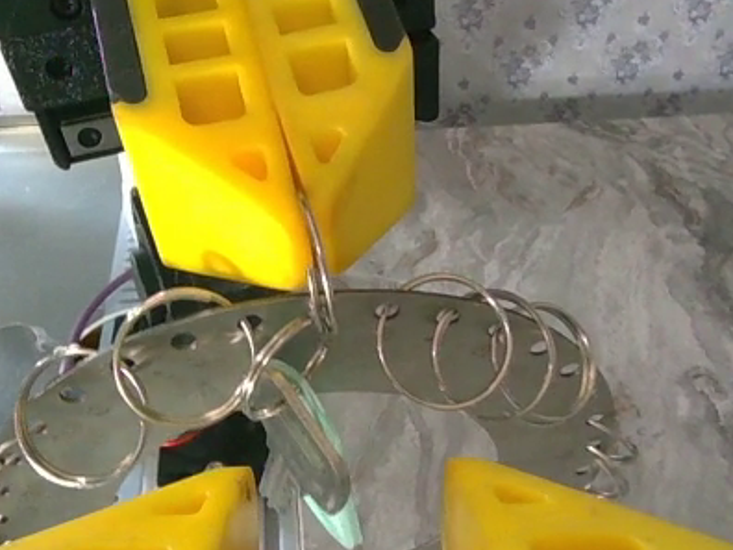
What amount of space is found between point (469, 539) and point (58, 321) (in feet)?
1.600

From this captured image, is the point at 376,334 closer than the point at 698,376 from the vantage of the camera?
Yes

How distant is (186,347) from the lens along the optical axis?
4.39 inches

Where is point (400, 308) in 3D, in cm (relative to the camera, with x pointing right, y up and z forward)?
(0.5, -0.5, 11.6)

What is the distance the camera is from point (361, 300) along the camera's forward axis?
114mm

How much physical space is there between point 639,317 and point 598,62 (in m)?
0.322

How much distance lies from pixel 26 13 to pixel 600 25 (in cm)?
66.1

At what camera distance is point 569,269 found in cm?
56.3

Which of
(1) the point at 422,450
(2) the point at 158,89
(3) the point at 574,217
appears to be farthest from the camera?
(3) the point at 574,217

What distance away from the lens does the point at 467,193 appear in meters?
0.624

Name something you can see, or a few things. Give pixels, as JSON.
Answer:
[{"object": "keyring", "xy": [306, 337]}]

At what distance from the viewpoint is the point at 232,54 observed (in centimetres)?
11.7

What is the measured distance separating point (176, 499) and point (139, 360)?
0.112 feet

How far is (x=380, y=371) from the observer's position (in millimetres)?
121

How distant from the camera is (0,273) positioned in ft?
1.771

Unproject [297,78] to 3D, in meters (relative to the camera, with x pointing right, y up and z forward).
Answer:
(-0.012, 0.033, 0.119)

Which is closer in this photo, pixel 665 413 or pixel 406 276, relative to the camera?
pixel 665 413

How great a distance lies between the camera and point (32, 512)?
124 mm
